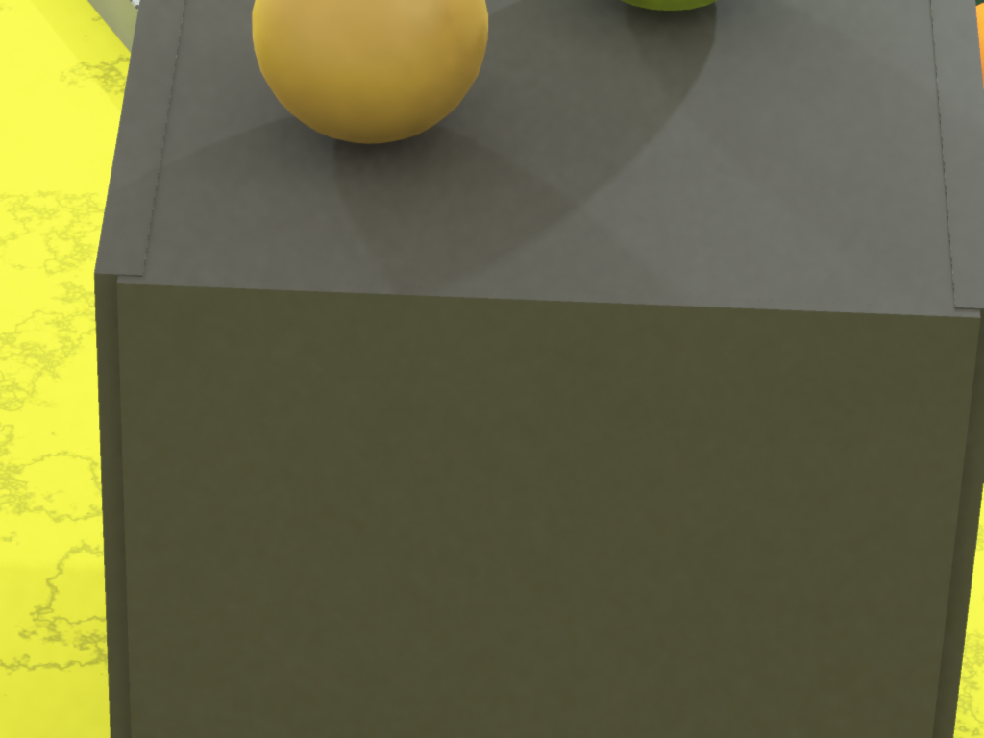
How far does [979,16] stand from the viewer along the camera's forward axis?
184.8cm

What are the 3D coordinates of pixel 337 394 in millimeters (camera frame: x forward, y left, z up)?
(1263, 43, -7)

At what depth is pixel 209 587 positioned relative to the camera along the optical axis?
1.308m

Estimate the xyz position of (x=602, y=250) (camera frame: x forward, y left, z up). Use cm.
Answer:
(125.9, -3.1, 3.3)

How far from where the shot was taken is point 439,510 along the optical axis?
4.224ft

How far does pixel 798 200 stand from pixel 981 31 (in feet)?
1.901

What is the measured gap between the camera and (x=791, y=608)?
1.306 metres

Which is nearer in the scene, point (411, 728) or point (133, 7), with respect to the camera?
point (411, 728)

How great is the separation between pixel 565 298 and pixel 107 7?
0.715 metres

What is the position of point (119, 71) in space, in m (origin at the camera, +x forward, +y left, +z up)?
(1.900, 0.156, 0.124)

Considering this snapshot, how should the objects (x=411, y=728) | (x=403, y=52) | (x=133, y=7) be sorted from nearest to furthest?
(x=403, y=52)
(x=411, y=728)
(x=133, y=7)

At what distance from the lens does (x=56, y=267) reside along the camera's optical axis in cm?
179.1

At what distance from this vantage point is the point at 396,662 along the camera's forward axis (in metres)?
1.323

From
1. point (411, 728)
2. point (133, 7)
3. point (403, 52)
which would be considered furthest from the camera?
point (133, 7)

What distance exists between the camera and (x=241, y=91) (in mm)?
1316

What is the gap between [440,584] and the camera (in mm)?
1304

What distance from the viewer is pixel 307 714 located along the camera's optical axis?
133.7 cm

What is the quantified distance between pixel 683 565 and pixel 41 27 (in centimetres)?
70.3

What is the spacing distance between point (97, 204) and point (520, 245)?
0.590m

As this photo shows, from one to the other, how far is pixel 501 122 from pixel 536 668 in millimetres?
159

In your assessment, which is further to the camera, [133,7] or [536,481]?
[133,7]

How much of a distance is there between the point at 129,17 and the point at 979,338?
0.724 metres
